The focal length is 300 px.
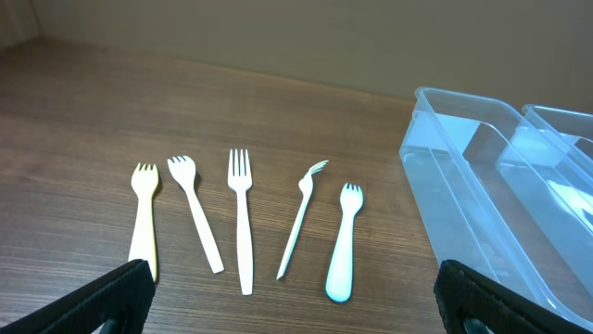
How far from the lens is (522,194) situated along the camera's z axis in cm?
39.8

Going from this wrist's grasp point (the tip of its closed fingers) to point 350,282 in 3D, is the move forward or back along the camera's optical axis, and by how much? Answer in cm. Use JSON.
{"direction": "forward", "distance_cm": 16.9}

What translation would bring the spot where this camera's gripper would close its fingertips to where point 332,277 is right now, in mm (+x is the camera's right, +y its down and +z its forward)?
(32, 63, 169)

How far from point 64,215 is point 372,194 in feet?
1.06

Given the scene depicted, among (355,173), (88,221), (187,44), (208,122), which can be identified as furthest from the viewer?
(187,44)

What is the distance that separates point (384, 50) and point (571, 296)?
17.63 inches

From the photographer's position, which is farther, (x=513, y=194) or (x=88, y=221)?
(x=513, y=194)

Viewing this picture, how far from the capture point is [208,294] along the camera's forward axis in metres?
0.24

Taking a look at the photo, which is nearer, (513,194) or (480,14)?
(513,194)

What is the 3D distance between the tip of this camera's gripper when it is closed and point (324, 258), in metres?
0.20

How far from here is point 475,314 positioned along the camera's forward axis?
7.6 centimetres

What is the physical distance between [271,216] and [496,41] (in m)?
0.52

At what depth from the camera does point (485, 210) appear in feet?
0.74

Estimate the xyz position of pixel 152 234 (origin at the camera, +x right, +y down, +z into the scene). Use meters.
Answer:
(-0.132, 0.060, 0.273)

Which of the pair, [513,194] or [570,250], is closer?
[570,250]

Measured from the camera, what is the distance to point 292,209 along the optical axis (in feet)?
1.08

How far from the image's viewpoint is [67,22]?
0.57 metres

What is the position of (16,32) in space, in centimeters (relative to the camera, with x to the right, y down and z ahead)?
(-50.7, -24.4, 54.0)

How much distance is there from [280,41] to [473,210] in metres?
0.45

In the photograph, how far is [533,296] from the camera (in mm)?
173

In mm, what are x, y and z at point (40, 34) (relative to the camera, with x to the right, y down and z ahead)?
(-504, -261, 585)

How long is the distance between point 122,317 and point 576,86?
2.566 ft

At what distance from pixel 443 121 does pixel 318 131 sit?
178mm

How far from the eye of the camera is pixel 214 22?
1.812 feet

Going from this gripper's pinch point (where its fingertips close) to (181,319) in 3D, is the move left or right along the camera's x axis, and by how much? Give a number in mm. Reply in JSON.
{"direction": "left", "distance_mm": 86}

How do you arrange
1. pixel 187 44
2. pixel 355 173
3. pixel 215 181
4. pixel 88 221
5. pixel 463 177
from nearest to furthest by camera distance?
pixel 463 177, pixel 88 221, pixel 215 181, pixel 355 173, pixel 187 44

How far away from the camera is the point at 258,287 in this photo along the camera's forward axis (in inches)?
9.98
